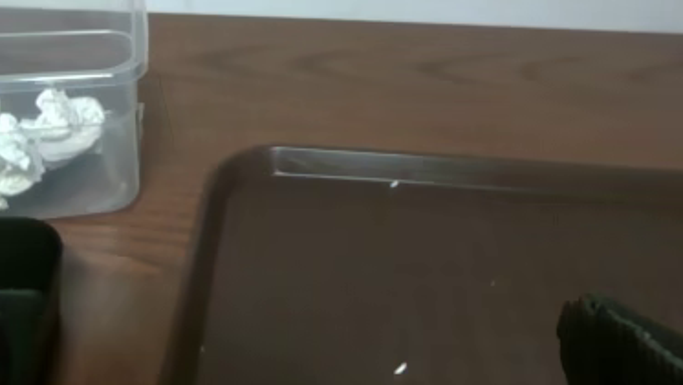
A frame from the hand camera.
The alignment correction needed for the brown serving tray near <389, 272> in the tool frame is 2.3 inches to the right and 5.7 inches down.
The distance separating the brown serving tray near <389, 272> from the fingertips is 9.4 inches.
